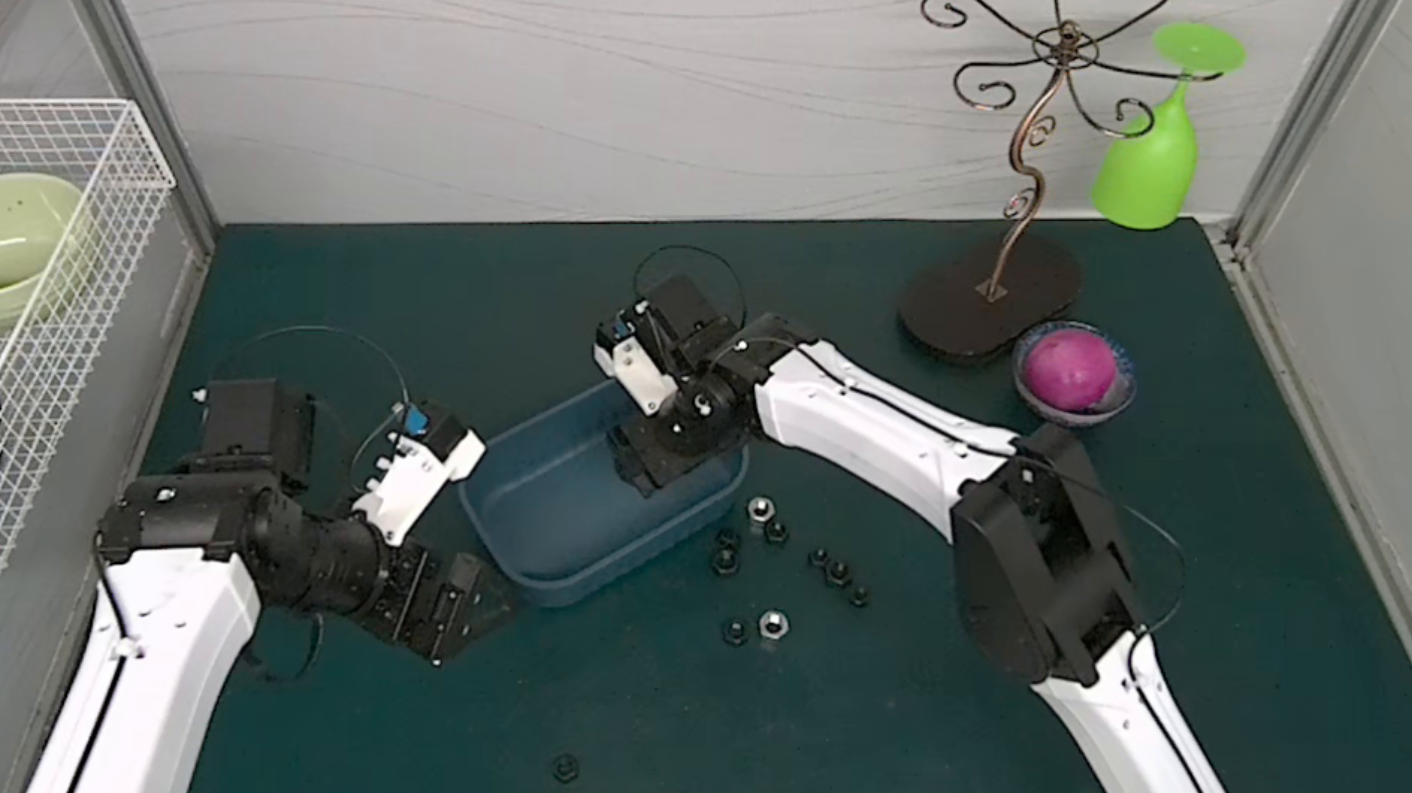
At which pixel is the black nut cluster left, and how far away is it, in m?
(728, 562), 0.964 m
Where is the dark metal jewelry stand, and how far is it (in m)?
(964, 323), 1.136 m
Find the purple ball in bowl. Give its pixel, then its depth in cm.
(1076, 375), 102.1 cm
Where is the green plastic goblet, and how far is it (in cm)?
(1143, 179), 96.7 cm
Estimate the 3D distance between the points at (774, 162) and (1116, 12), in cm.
37.9
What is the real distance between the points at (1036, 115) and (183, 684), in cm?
80.7
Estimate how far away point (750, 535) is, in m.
0.99
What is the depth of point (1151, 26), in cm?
94.2
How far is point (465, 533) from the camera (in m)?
0.93
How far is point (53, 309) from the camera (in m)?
0.67
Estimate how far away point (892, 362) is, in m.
1.17
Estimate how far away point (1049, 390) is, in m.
1.04
